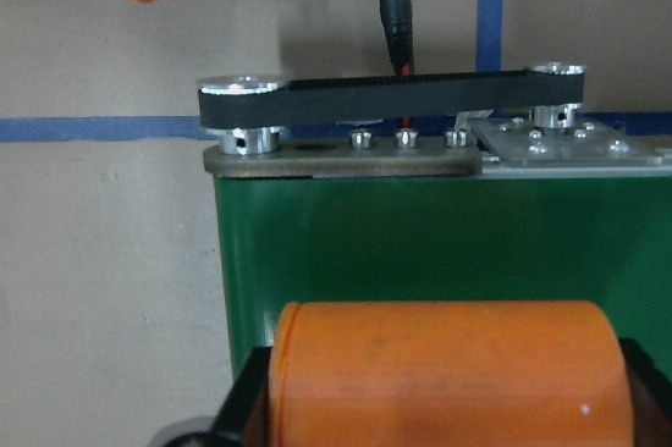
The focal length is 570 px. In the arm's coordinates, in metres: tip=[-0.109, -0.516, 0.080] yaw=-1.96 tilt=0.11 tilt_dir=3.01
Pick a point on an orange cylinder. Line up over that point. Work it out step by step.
Orange cylinder: pixel (446, 368)
Where the gripper would land: (418, 244)
Offset right in the image ≈ -0.001 m
Offset up in the image ≈ 0.019 m (measured in the arm's xy plane; from this camera angle, the point appears below the landing spot)
Image right, in the arm's axes = (cos(yaw), sin(yaw)) = (cos(-1.96), sin(-1.96)) = (-0.379, -0.925)
Image up, in the arm's axes = (-sin(yaw), cos(yaw)) = (0.925, -0.379)
Move = offset right × image right + offset up × image up = -0.001 × (-0.379, -0.925) + 0.019 × (0.925, -0.379) = (0.018, -0.006) m
New position = tip + move = (-0.109, -0.516) + (0.018, -0.006) = (-0.091, -0.522) m
Length of the move = √(0.018² + (-0.006)²) = 0.019 m
Lined up before the move (within 0.02 m)? 0.019 < 0.02, so yes
